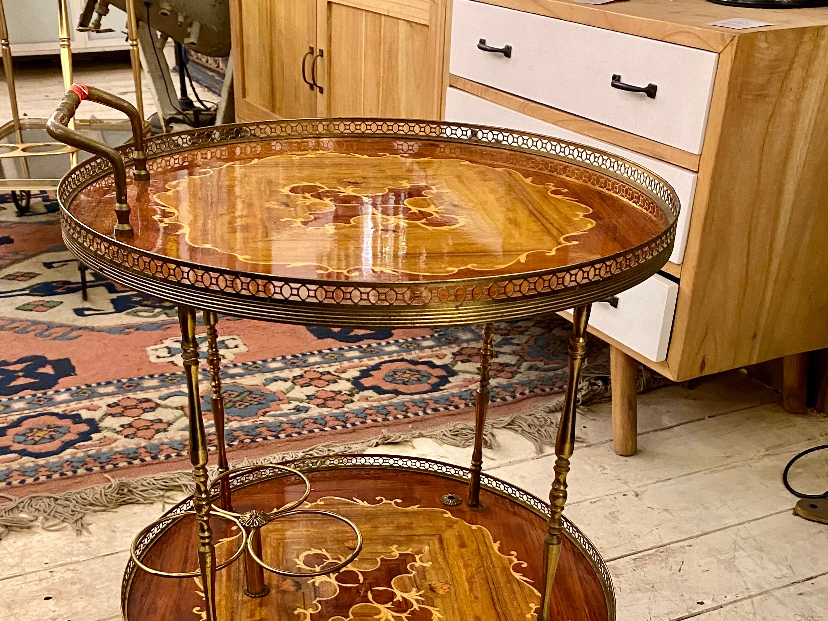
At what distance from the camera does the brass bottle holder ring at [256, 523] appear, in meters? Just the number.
1.69
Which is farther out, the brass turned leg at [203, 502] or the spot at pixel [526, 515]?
spot at pixel [526, 515]
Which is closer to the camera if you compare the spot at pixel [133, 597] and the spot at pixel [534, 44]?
spot at pixel [133, 597]
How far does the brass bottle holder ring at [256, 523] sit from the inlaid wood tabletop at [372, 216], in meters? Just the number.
0.38
